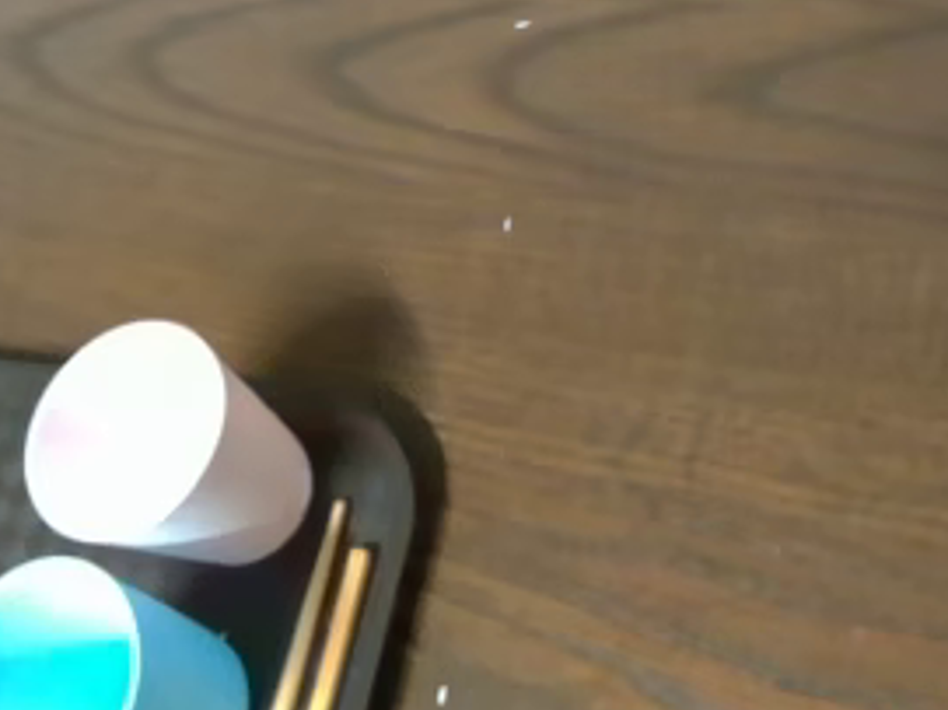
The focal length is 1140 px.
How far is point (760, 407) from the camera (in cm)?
40.3
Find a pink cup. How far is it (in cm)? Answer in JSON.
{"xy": [173, 473], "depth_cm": 37.1}
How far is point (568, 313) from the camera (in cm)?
44.1
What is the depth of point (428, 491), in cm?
43.1
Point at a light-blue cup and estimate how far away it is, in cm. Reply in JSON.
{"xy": [85, 659], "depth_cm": 39.4}
